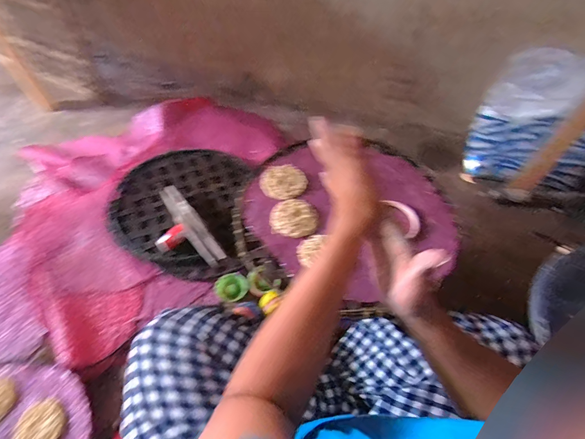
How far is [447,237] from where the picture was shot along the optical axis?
0.520 metres

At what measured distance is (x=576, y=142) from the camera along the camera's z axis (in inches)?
29.24

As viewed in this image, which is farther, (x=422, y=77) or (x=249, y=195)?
(x=422, y=77)

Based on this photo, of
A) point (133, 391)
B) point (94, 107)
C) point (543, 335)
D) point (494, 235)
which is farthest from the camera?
point (94, 107)

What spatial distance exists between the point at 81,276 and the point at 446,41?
107.7 cm

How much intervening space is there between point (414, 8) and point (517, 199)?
58.1 cm

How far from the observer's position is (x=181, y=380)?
1.322ft

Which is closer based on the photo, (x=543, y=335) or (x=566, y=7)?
(x=543, y=335)

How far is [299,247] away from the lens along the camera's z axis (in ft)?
1.703

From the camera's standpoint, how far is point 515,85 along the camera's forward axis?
724 millimetres

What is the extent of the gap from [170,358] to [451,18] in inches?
38.00

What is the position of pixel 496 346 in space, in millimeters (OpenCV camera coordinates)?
(290, 181, 447)

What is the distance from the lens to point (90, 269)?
70.3 centimetres

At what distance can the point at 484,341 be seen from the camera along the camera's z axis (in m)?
0.453

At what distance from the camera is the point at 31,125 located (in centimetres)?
98.3

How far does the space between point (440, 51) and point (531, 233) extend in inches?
21.82

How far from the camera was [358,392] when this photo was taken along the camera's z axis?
0.490 meters

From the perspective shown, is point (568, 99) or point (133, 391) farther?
point (568, 99)

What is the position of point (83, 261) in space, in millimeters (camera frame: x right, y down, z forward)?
(-474, 96, 712)

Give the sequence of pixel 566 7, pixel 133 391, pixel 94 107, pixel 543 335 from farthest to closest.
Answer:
pixel 94 107 > pixel 566 7 > pixel 543 335 > pixel 133 391

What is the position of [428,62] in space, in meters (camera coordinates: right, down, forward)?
(0.401, -0.464, 0.929)

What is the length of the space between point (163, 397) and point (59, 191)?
68.6 centimetres

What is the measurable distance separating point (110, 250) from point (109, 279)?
0.068m
